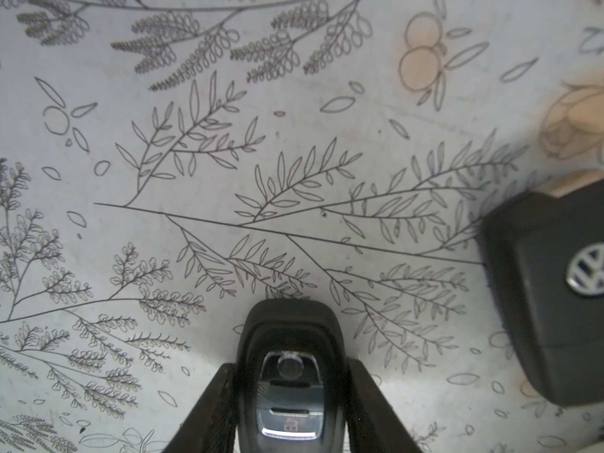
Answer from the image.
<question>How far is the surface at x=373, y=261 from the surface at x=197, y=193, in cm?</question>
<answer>They're about 6.0 cm apart.</answer>
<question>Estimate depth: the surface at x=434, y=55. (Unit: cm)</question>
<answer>That's 6.7 cm.</answer>
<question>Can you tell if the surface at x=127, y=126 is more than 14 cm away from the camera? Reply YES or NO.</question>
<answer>NO</answer>
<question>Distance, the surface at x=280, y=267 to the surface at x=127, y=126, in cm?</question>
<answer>About 6.3 cm.</answer>
